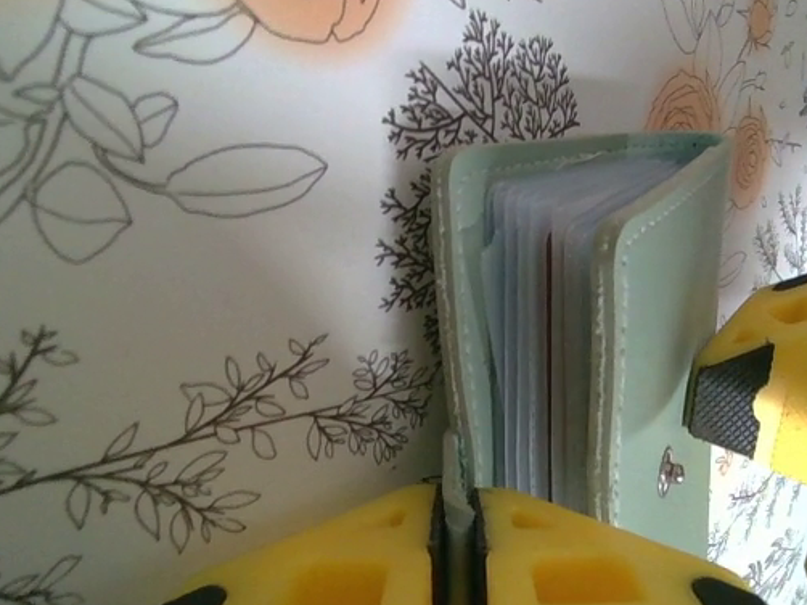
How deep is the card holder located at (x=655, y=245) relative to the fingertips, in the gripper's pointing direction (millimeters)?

13 millimeters

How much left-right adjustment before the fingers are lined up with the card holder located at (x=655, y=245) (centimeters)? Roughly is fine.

right: 3 centimeters

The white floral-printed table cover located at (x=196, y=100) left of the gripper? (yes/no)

yes

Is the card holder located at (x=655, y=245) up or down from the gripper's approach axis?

up

